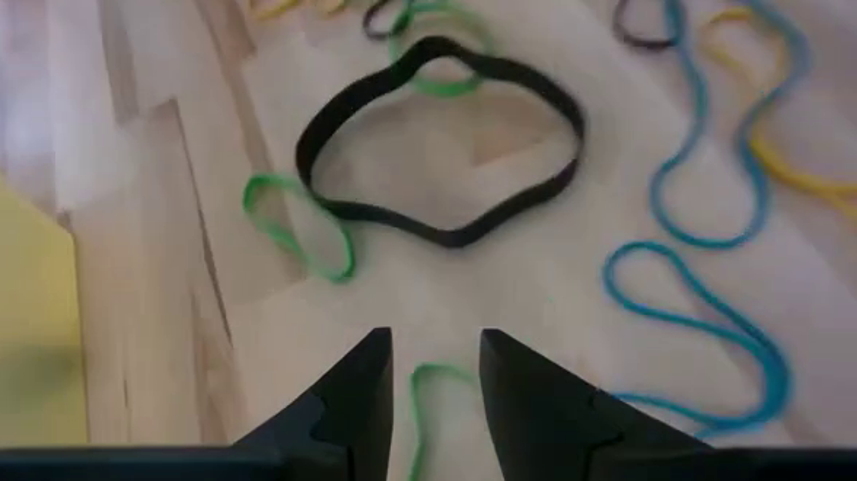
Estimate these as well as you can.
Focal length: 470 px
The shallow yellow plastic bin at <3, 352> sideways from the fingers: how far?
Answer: Left by 16.6 cm
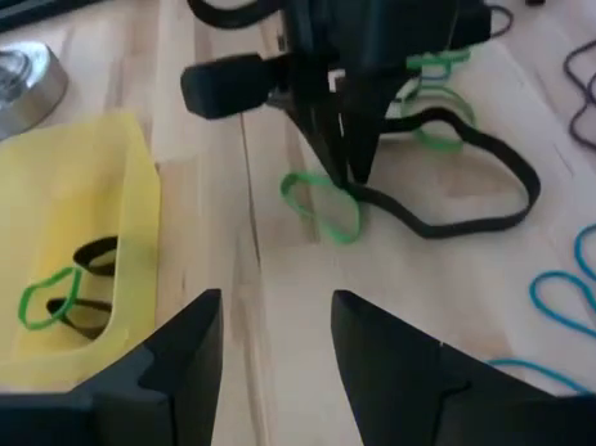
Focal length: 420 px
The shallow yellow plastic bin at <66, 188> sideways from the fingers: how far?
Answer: Left by 16.4 cm
